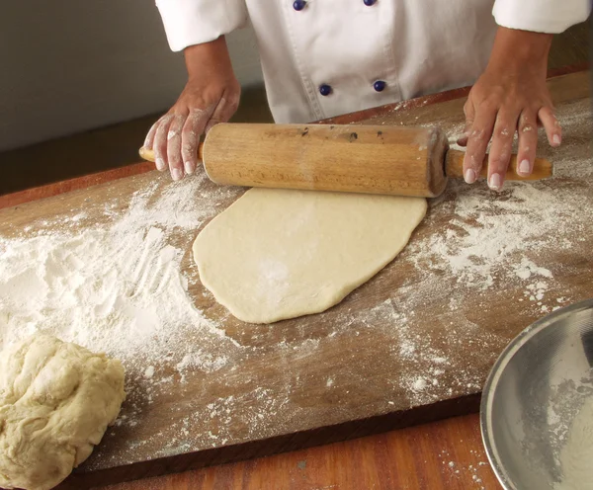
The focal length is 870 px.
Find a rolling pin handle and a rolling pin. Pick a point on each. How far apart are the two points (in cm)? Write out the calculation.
Rolling pin handle: pixel (511, 171), depth: about 89.1 cm
Rolling pin: pixel (336, 158), depth: about 92.9 cm
Gap in the image plane: about 17.9 cm
Depth gap = 92.9 - 89.1 = 3.8 cm
Total distance = sqrt(gap in the image plane^2 + depth gap^2) = sqrt(17.9^2 + 3.8^2) = 18.3 cm
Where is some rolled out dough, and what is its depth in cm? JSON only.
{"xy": [299, 248], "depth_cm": 92.7}
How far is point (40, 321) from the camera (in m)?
0.93
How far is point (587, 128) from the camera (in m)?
0.97
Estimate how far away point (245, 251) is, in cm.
94.3
